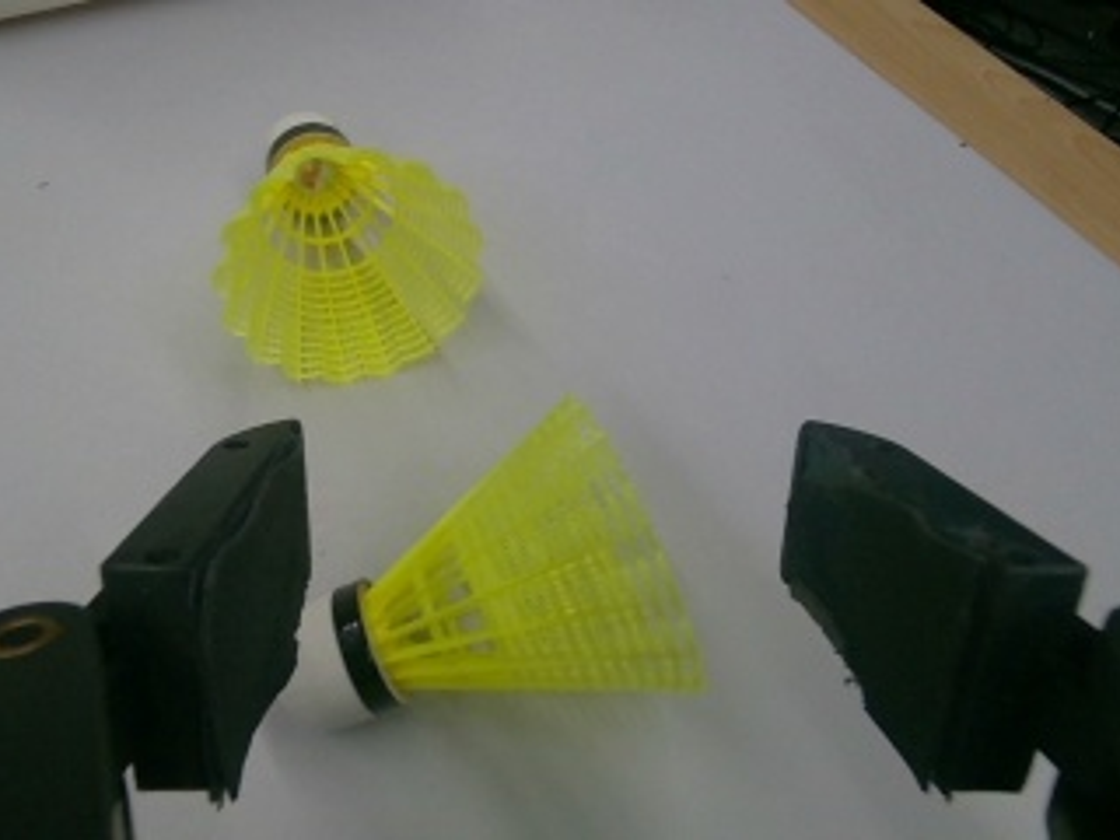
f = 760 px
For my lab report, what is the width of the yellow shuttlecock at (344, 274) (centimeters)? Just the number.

6.2

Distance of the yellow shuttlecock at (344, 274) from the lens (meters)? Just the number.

0.209

